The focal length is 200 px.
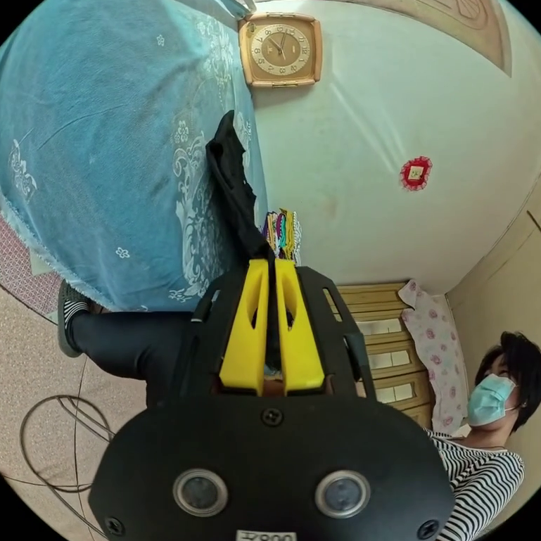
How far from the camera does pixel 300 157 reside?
1308 mm

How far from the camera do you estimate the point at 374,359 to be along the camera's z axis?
83.77 inches

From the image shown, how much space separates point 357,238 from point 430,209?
85.1 cm

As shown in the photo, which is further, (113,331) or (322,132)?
(322,132)

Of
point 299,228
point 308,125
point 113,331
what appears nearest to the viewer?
point 113,331

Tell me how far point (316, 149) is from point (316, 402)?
5.039ft

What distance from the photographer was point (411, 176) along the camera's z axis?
4.255 ft

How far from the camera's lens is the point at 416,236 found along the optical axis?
6.118ft

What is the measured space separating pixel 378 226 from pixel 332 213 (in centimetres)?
53.3

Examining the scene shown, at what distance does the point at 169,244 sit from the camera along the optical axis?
344mm

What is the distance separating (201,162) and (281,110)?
3.229 ft

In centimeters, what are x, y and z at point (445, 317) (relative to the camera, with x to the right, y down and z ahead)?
(256.6, 70.2, 215.6)

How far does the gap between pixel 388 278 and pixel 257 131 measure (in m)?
2.54

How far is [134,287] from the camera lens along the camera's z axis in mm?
390

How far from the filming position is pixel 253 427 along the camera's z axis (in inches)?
1.79

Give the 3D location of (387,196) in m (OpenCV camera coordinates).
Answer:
(1.050, -0.657, 1.506)

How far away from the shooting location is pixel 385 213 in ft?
5.47

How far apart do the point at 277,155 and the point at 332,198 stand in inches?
24.05

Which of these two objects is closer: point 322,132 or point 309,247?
point 322,132

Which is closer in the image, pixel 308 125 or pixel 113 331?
pixel 113 331

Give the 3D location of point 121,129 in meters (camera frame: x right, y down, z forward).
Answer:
(-0.205, -0.192, 0.180)

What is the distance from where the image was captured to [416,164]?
1201 mm

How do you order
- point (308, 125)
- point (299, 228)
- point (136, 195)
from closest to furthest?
1. point (136, 195)
2. point (308, 125)
3. point (299, 228)
